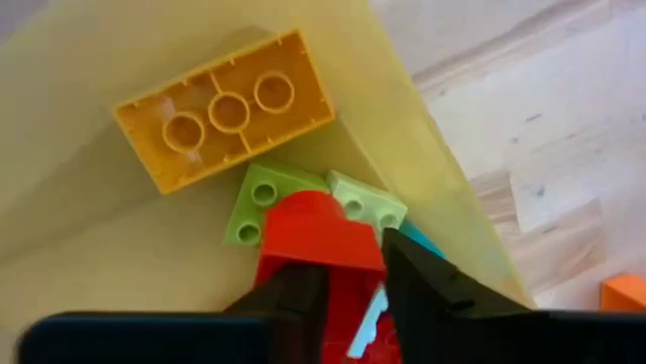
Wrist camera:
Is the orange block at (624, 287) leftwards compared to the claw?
No.
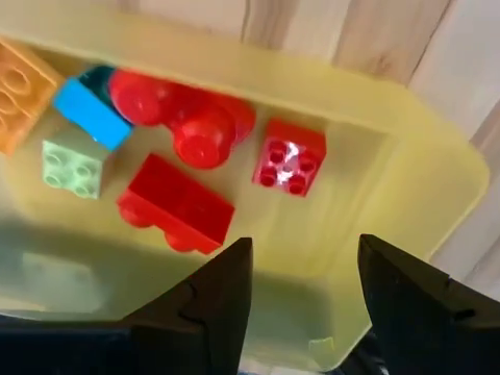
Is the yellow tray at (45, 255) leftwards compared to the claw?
Yes.
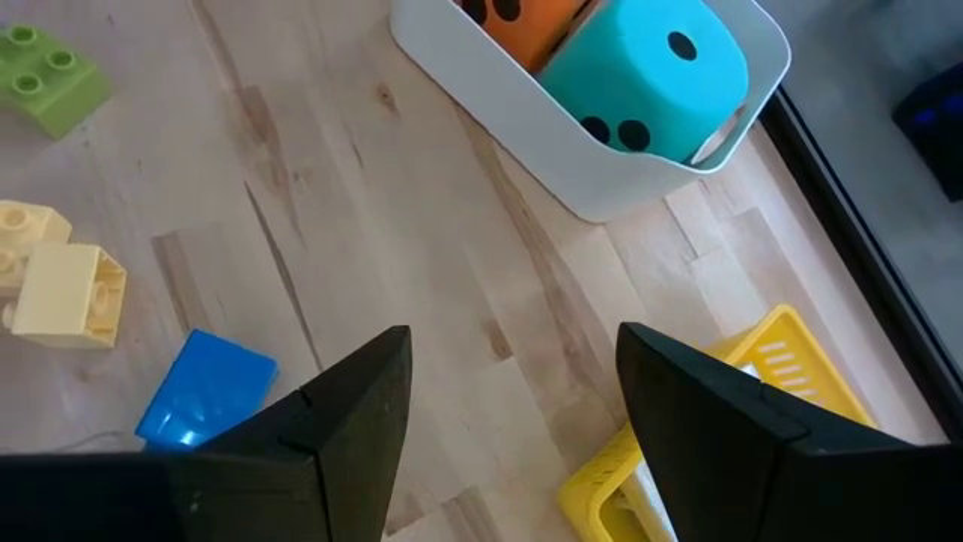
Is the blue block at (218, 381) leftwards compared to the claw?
Yes.
